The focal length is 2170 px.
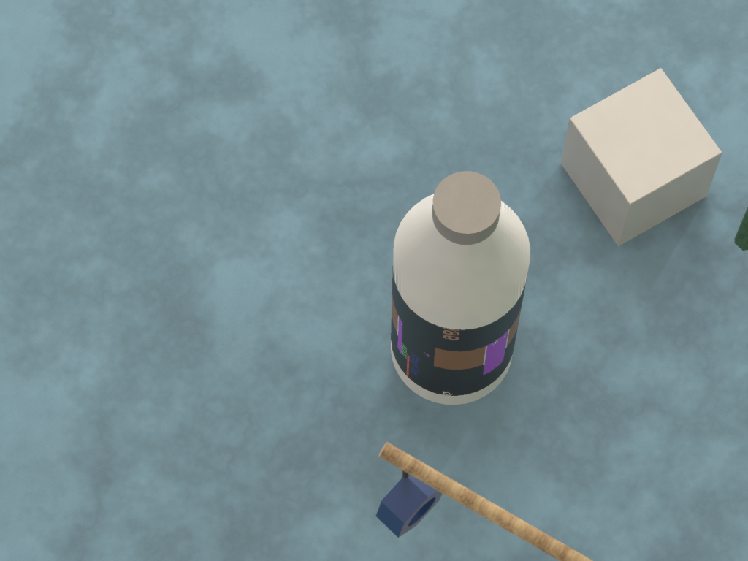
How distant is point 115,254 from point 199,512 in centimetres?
14.9

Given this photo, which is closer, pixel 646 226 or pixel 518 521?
pixel 518 521

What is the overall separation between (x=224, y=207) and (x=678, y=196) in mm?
240

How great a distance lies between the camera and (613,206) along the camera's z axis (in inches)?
44.14

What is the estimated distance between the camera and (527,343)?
3.704ft

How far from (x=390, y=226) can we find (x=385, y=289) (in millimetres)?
36

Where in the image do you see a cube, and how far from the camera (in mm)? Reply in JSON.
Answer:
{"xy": [640, 156], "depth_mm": 1106}

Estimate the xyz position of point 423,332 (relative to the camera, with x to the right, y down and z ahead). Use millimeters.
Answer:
(23, 25, 1030)

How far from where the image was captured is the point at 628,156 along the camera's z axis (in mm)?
1106

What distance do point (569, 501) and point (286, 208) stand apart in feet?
0.71

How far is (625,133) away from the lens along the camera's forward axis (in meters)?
1.11

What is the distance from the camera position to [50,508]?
3.597ft

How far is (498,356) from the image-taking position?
1.07 metres

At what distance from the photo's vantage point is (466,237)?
950mm

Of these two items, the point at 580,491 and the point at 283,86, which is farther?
the point at 283,86

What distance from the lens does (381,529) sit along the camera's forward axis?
109.3 centimetres

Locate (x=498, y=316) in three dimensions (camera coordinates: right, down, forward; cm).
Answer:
(5.8, 1.7, 101.0)

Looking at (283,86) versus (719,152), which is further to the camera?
(283,86)
